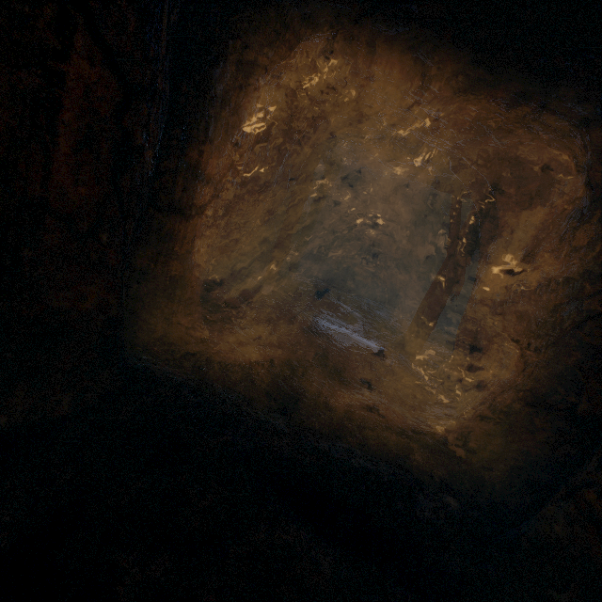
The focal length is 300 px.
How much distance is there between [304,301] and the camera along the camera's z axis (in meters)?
8.89

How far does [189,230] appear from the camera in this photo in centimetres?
394

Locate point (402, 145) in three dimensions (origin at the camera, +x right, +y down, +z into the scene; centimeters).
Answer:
(246, -379, 732)

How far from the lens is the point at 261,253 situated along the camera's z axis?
905cm

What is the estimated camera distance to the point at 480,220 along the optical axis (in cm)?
664

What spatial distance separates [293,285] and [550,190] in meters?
6.48

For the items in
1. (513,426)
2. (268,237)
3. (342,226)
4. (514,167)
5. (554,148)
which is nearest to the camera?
(513,426)

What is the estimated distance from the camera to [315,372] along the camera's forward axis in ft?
16.0

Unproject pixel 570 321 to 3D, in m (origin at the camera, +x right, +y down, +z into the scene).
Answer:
(3.25, 0.24, 3.62)

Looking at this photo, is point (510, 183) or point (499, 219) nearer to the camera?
point (510, 183)

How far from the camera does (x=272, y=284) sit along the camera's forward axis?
317 inches

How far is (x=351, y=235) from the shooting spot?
12164 mm

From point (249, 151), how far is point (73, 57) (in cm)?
356

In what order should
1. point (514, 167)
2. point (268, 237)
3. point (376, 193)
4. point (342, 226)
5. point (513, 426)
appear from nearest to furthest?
point (513, 426), point (514, 167), point (268, 237), point (376, 193), point (342, 226)

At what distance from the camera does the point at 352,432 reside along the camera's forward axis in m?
3.87

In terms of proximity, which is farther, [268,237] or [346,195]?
[346,195]

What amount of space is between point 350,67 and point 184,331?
15.2ft

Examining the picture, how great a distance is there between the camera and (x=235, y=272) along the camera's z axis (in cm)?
836

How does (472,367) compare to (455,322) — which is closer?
(472,367)

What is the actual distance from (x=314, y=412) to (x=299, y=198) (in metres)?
5.26

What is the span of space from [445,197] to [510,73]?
24.4 feet

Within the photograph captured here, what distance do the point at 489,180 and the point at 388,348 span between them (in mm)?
4135

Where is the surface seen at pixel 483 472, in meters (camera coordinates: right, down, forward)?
(2.29, 2.15, 3.76)
